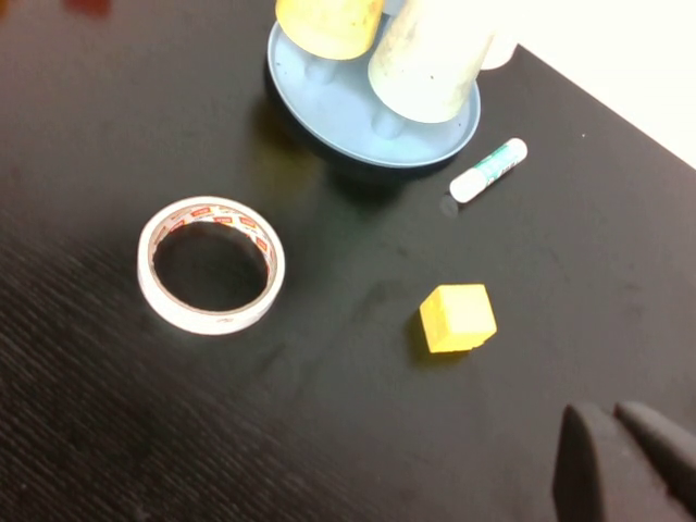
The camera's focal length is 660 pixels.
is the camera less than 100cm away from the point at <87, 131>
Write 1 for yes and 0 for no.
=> 1
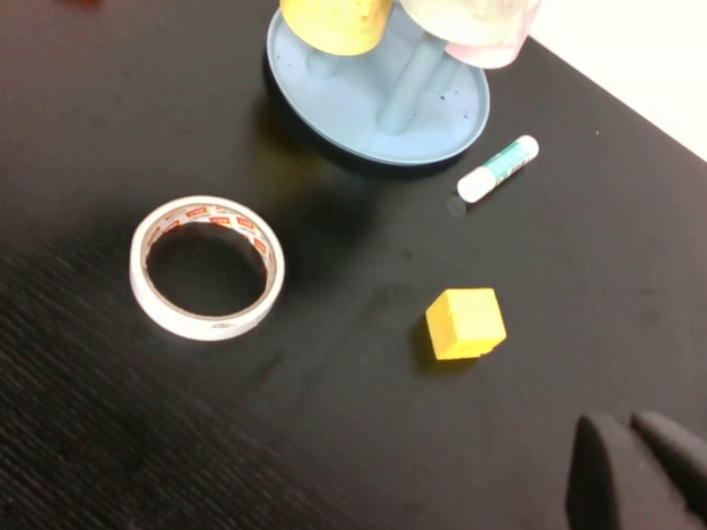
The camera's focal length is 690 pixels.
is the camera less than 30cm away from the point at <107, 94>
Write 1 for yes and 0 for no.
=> 0
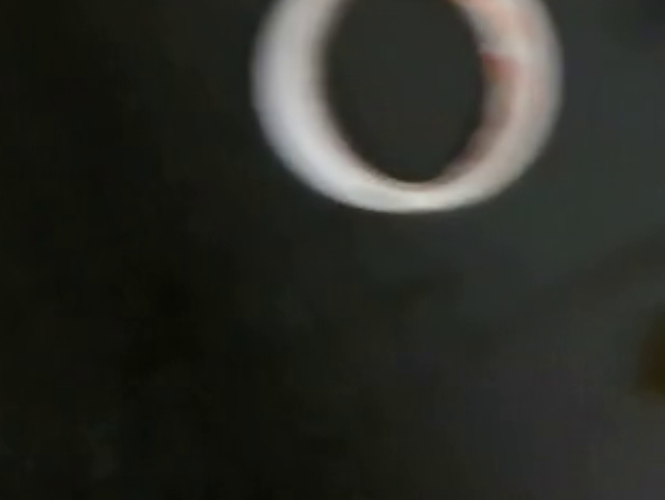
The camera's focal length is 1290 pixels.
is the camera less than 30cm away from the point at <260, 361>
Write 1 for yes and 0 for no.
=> 0
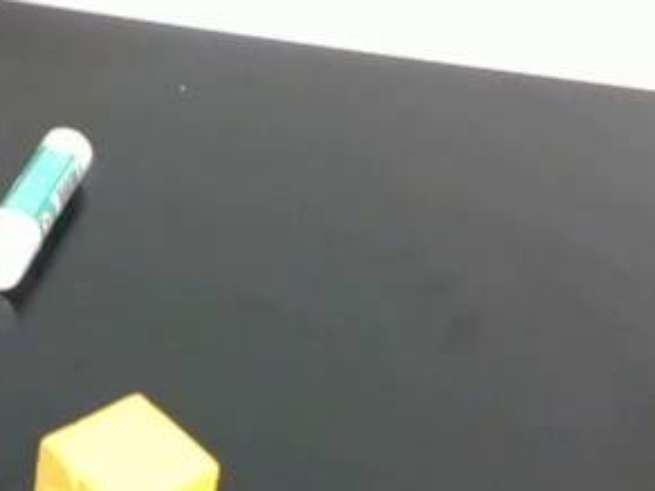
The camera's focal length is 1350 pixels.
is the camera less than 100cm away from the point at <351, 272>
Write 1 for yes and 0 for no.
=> 1
